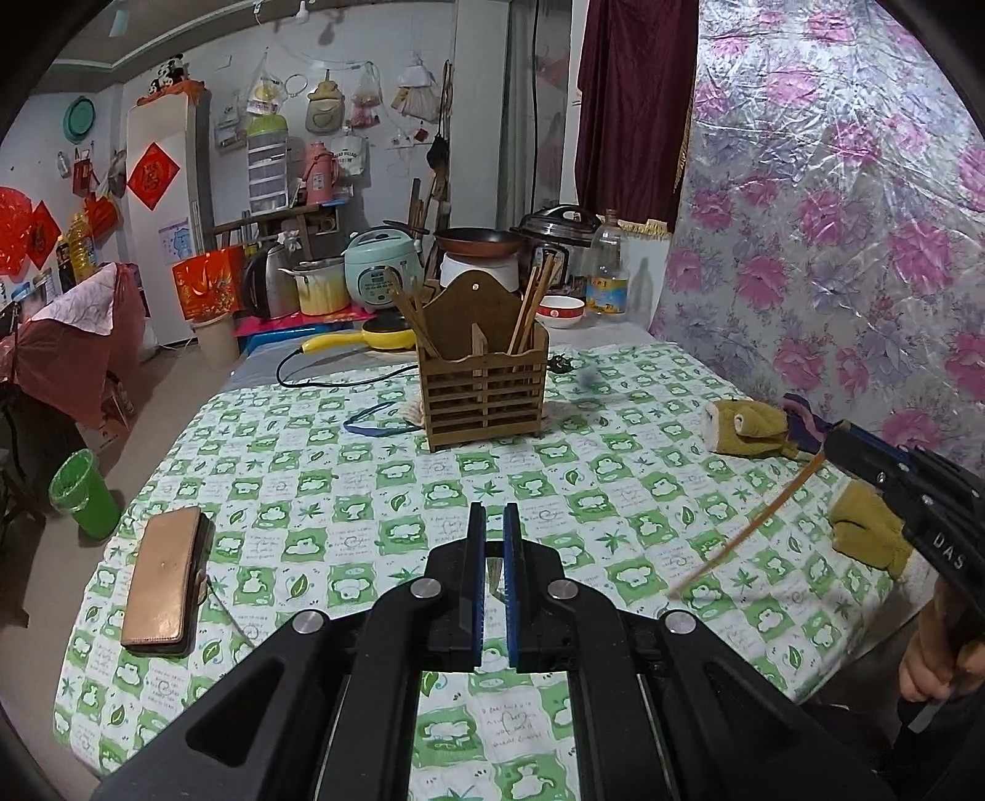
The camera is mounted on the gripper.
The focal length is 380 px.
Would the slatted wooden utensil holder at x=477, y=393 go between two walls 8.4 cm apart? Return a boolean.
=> False
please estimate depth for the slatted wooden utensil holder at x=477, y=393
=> 42.0 cm
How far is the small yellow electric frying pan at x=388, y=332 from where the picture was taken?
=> 72.0 cm
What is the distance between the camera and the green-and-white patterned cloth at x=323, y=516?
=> 33.9 cm
